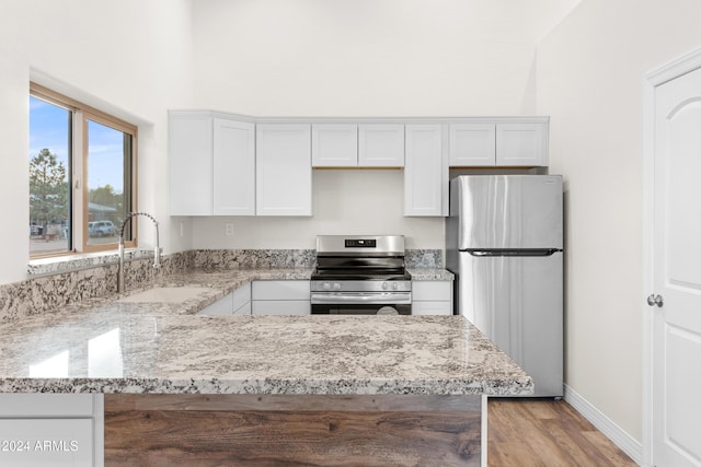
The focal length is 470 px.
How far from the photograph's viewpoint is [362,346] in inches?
54.8

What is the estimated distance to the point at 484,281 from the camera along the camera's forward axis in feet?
11.5

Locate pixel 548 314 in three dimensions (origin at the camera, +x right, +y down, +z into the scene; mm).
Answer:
(1450, 594, 3455)

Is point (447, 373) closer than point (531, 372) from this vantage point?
Yes

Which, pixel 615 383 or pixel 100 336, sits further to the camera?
pixel 615 383

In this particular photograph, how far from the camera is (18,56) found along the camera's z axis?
6.43 ft

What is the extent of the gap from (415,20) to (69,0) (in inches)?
114

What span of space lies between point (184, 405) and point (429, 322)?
919mm

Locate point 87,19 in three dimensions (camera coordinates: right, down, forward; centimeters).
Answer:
(-138, -112, 246)

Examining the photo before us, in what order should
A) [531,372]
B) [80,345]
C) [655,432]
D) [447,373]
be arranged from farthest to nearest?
[531,372] > [655,432] > [80,345] > [447,373]

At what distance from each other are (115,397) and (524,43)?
427 centimetres

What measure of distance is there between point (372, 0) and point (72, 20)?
2.72 meters

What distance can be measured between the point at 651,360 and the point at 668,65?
1477mm

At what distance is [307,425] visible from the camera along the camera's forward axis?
47.3 inches

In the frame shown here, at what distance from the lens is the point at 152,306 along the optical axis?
215 cm

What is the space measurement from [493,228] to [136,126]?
8.86 feet

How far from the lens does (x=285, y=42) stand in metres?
4.28

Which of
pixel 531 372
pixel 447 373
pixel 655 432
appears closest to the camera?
pixel 447 373

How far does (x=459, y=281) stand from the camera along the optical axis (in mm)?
3596

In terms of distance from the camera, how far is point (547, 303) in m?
3.46

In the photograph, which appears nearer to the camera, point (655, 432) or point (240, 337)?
point (240, 337)

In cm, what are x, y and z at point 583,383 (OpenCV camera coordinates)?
(159, 102, 321)

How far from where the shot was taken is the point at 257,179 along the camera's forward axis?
12.8 feet
